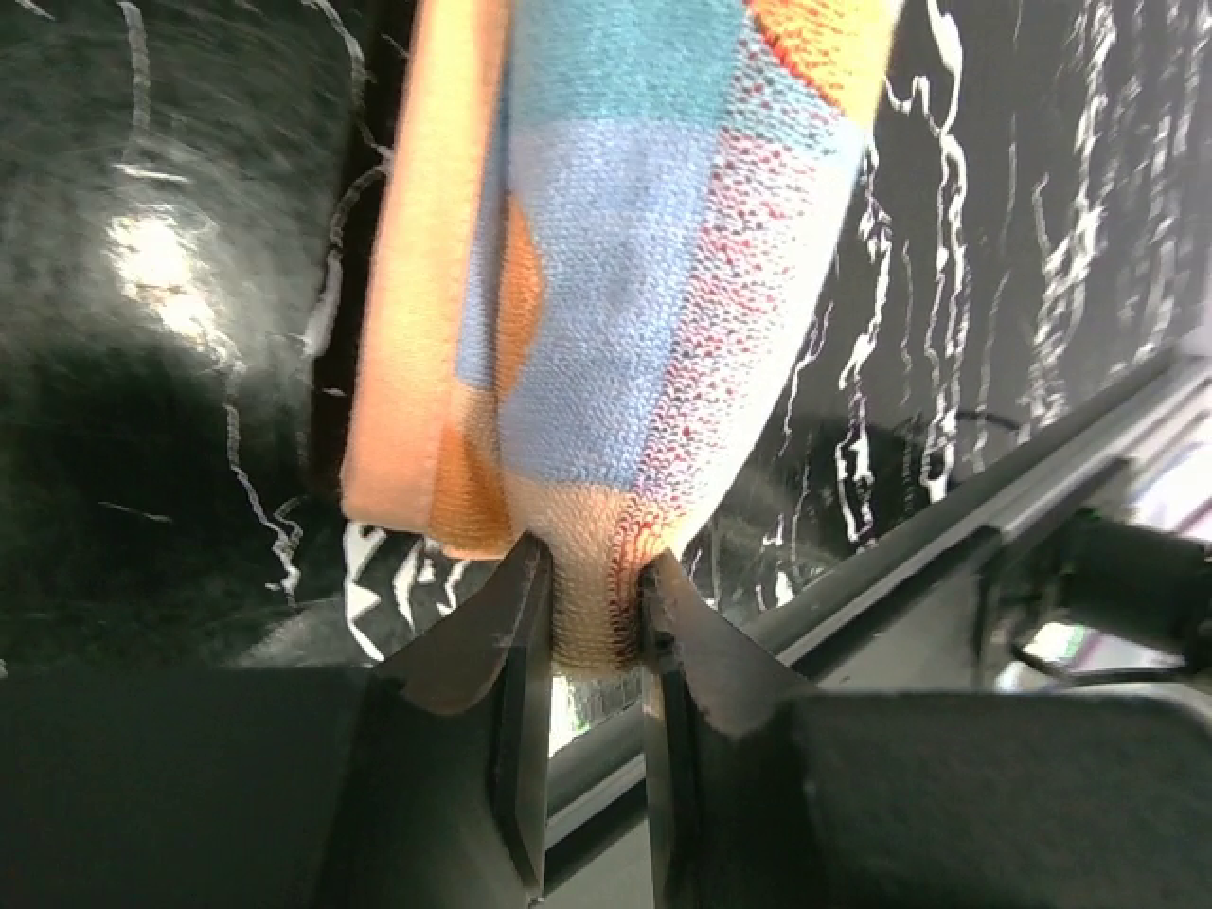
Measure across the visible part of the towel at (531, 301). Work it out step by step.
True size: about 7.1 cm
Endpoints: (372, 273), (798, 348)
Size in pixels = sqrt((798 - 372)^2 + (348 - 273)^2) = 433 px
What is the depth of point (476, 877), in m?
0.070
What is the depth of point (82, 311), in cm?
11.0
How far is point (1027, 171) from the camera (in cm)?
30.0
